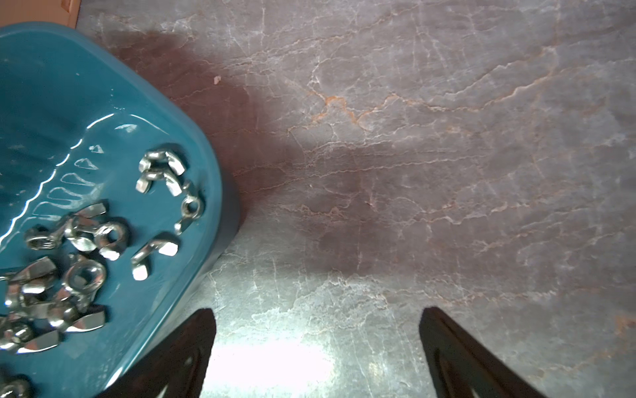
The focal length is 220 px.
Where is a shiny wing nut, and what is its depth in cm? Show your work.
Location: (111, 249)
Edge pixels: (96, 232), (125, 247)
Apparent size = sqrt((125 - 96)^2 + (247 - 232)^2) = 33 px
Physical size ≈ 2.4 cm
Distance from the camera = focal length * physical size / apparent size = 220 * 2.4 / 33 = 16.0 cm
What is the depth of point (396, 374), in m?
0.154
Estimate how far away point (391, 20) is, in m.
0.184
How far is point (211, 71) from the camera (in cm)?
18.1
